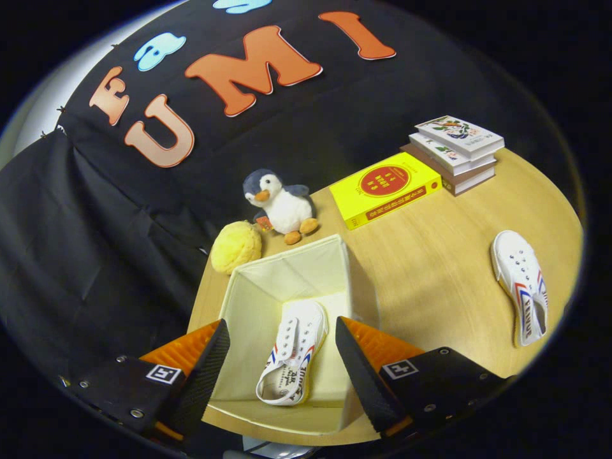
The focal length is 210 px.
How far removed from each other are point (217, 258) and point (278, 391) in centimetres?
43.1

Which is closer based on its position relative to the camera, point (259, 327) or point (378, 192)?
point (259, 327)

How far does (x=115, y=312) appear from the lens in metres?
0.497

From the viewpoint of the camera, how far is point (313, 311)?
13.07 inches

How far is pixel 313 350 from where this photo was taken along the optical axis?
0.894 ft

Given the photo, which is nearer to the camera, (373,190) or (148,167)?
(373,190)

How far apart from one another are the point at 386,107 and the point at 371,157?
0.221 m

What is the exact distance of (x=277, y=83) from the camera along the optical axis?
498 mm

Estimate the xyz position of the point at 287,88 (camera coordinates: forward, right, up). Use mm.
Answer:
(512, -40, 510)

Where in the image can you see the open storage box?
[304, 268]

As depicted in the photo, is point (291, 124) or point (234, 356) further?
point (291, 124)

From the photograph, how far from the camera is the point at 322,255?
28.9cm

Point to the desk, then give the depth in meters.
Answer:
[424, 274], 0.324 meters

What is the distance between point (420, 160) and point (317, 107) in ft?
1.197

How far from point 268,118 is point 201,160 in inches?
12.04

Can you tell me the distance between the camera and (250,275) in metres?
0.320

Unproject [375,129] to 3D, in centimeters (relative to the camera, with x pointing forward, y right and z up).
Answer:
(61.3, 24.6, 38.8)

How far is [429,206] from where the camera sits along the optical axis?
41.8 centimetres

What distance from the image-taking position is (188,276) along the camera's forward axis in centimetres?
87.7
